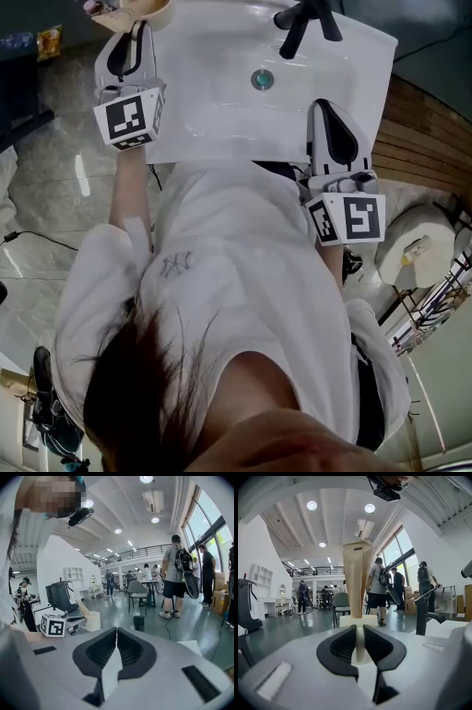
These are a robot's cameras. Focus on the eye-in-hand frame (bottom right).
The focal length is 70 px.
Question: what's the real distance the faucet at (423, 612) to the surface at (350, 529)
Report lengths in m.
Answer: ~6.591 m

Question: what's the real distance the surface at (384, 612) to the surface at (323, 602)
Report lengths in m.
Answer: ~3.661 m

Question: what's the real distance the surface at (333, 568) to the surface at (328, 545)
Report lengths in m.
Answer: ~2.600 m

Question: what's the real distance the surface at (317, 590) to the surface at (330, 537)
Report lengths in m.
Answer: ~4.927 m

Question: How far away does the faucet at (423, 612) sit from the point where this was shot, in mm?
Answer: ~179 mm

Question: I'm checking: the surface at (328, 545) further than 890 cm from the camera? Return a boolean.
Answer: false

